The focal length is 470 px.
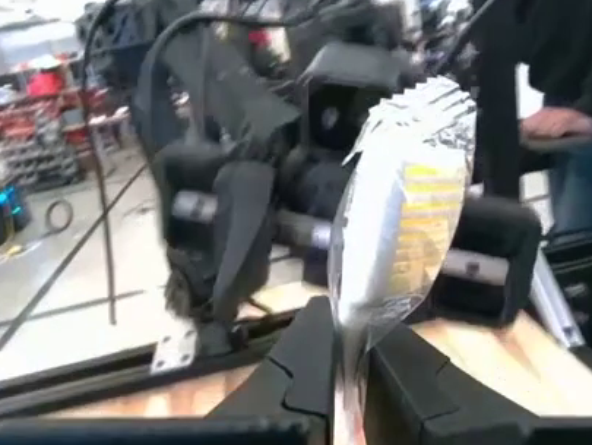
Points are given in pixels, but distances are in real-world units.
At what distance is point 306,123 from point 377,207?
14.5 centimetres

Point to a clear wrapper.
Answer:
[402, 220]

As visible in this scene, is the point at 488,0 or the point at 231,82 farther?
the point at 488,0

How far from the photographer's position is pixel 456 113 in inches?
3.39

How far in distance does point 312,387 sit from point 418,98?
55 millimetres

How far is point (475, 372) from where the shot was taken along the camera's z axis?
50.7cm

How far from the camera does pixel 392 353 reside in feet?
0.26

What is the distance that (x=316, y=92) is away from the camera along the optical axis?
0.21m

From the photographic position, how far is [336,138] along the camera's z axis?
21.8 centimetres

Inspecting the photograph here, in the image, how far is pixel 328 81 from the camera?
20.6cm

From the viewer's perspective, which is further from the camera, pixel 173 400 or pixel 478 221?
pixel 173 400

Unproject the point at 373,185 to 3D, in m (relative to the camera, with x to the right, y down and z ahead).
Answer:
(0.013, -0.006, 0.082)

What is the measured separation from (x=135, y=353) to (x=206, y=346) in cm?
11.1

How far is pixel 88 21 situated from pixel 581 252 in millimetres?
651

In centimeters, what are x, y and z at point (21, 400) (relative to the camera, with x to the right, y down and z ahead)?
(-35.6, 23.0, 60.3)

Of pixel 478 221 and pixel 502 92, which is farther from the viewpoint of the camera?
pixel 502 92

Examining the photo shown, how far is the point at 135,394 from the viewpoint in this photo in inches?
22.98

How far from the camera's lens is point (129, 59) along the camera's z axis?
16.47 inches
